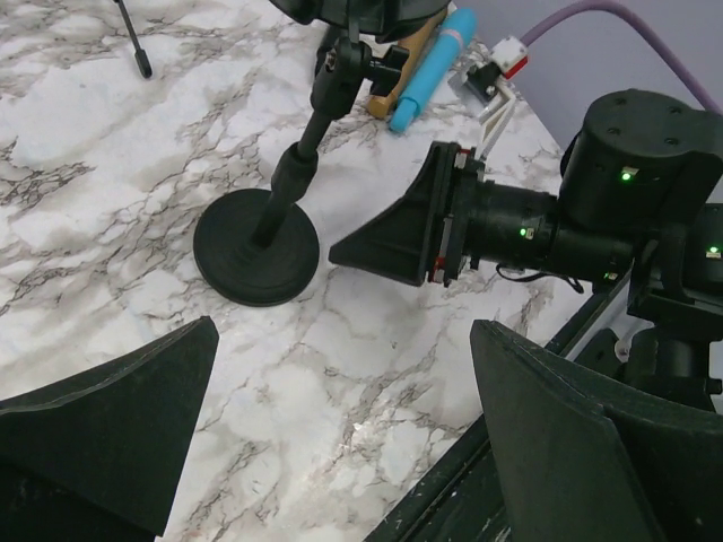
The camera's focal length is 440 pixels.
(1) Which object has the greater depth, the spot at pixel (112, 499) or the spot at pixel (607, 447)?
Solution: In terms of distance to the camera, between the spot at pixel (112, 499) and the spot at pixel (607, 447) the larger belongs to the spot at pixel (112, 499).
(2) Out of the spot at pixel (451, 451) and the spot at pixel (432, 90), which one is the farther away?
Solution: Of the spot at pixel (451, 451) and the spot at pixel (432, 90), the camera is farther from the spot at pixel (432, 90).
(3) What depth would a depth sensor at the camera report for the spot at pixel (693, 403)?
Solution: The spot at pixel (693, 403) appears at a camera distance of 346 mm.
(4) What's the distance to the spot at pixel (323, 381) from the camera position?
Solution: The range from the camera to the spot at pixel (323, 381) is 382 mm.
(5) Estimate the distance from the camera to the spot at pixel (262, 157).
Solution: The spot at pixel (262, 157) is at a depth of 432 mm.
